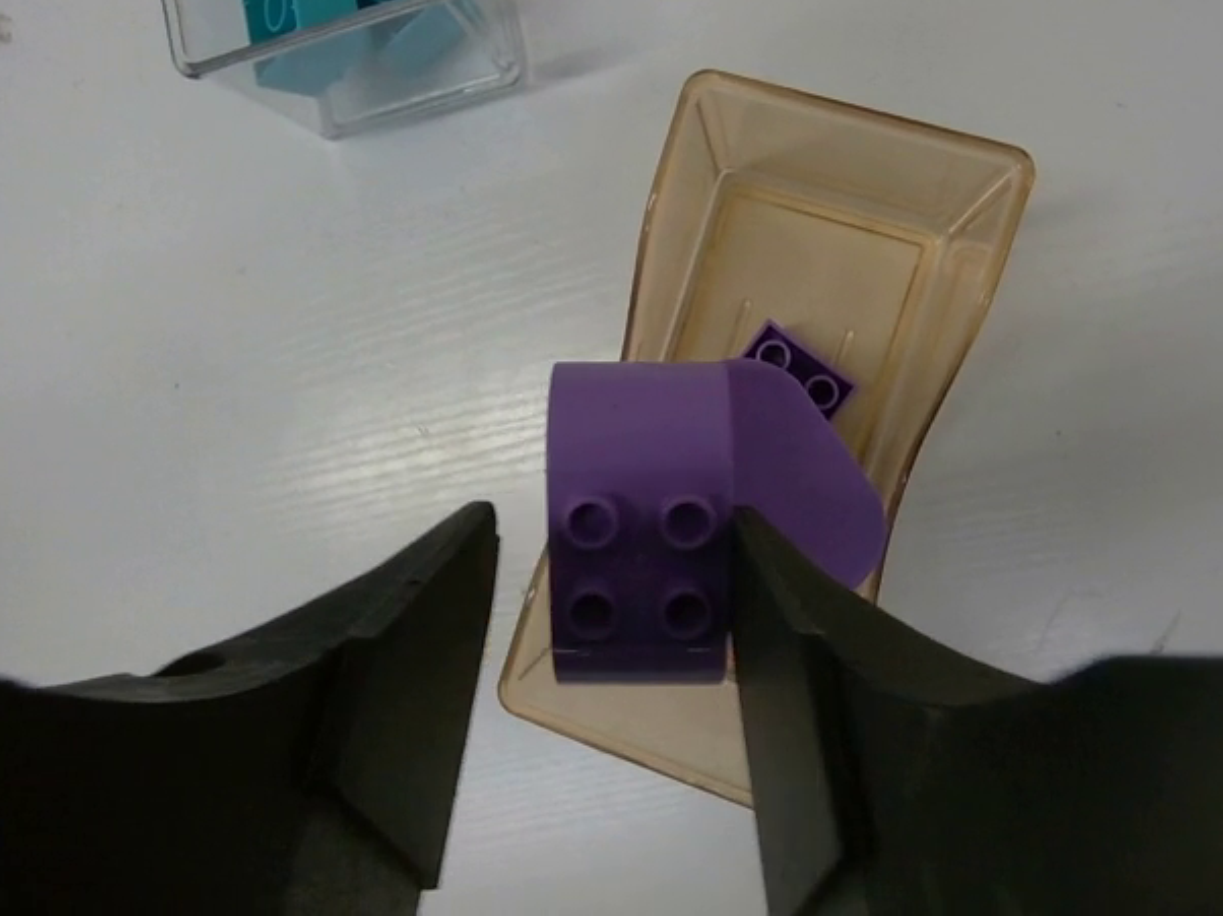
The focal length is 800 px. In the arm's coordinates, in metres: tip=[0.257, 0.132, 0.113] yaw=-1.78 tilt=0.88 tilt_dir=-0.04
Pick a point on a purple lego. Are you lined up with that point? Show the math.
Purple lego: pixel (642, 447)
Going straight down, the gripper lands at: (608, 525)
Gap right in the image ≈ 0.009 m
Gap up in the image ≈ 0.014 m
Image right, in the arm's axes = (cos(yaw), sin(yaw)) = (cos(-1.78), sin(-1.78)) = (-0.208, -0.978)
Image up, in the arm's axes = (-sin(yaw), cos(yaw)) = (0.978, -0.208)
Move = gap right × image right + gap up × image up = 0.009 × (-0.208, -0.978) + 0.014 × (0.978, -0.208) = (0.012, -0.012) m
Goal = tip + move = (0.257, 0.132) + (0.012, -0.012) = (0.269, 0.120) m
Distance to move = √(0.012² + (-0.012)²) = 0.017 m
Lined up (within 0.02 m)? 0.017 < 0.02, so yes
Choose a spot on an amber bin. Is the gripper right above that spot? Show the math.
Amber bin: pixel (835, 220)
Going straight down, the gripper lands at: (608, 525)
Gap right in the image ≈ 0.044 m
Gap up in the image ≈ 0.079 m
Image right, in the arm's axes = (cos(yaw), sin(yaw)) = (cos(-1.78), sin(-1.78)) = (-0.208, -0.978)
Image up, in the arm's axes = (-sin(yaw), cos(yaw)) = (0.978, -0.208)
Move = gap right × image right + gap up × image up = 0.044 × (-0.208, -0.978) + 0.079 × (0.978, -0.208) = (0.068, -0.059) m
Goal = tip + move = (0.257, 0.132) + (0.068, -0.059) = (0.325, 0.073) m
Distance to move = √(0.068² + (-0.059)²) = 0.090 m
Lined up (within 0.02 m)? 0.090 ≥ 0.02, so no
